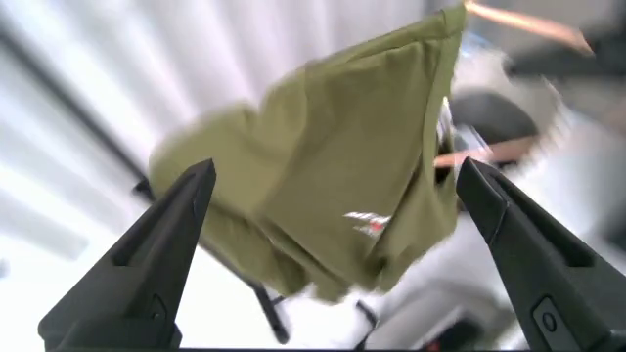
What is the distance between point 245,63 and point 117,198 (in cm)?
74.6

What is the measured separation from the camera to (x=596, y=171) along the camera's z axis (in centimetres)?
122.2

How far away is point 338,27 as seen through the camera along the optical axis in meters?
1.285

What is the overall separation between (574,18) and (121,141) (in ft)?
5.989

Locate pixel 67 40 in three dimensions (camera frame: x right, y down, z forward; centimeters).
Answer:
(-68.1, -38.4, 88.0)

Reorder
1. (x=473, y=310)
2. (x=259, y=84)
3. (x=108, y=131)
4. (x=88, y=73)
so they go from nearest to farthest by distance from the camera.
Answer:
(x=473, y=310) → (x=88, y=73) → (x=108, y=131) → (x=259, y=84)

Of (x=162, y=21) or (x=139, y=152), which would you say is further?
(x=139, y=152)

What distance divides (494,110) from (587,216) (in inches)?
19.81

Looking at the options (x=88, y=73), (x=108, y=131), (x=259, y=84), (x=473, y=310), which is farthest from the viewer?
(x=259, y=84)

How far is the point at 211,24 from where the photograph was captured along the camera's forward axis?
103.8cm

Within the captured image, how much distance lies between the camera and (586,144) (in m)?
1.293

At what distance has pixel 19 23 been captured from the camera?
80.7cm

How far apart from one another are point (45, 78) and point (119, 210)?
0.598m

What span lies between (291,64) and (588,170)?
1237mm

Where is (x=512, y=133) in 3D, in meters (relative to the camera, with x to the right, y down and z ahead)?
(0.728, -0.159, 1.141)

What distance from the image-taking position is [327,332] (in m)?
1.073

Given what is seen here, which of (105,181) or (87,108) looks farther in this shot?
(105,181)

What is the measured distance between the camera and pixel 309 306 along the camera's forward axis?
1.113 meters

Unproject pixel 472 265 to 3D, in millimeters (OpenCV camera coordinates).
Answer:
(571, 311, 1114)

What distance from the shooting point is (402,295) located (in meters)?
1.098

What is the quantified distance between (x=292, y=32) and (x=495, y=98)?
78.6cm

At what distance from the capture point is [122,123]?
112.3cm
